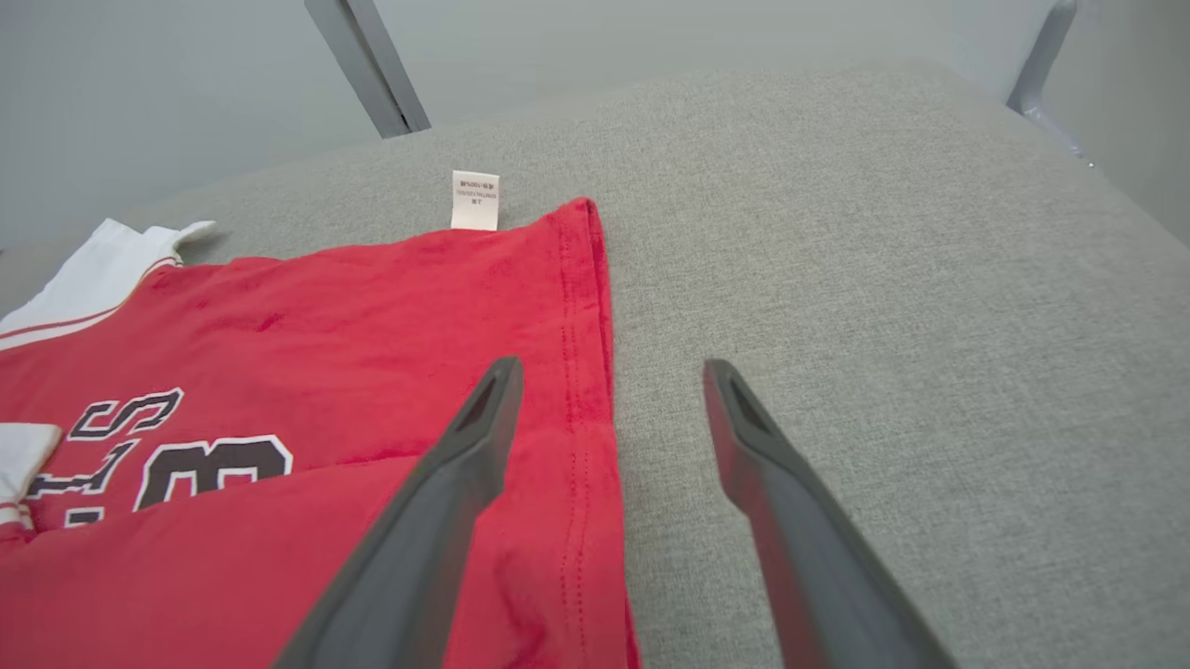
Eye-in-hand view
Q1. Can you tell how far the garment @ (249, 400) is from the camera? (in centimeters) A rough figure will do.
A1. 21 centimeters.

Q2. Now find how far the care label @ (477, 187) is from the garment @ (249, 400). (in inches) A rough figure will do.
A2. 6 inches.

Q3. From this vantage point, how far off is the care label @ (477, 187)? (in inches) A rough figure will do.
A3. 10 inches.

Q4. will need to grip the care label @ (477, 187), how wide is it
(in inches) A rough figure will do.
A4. 1 inch.

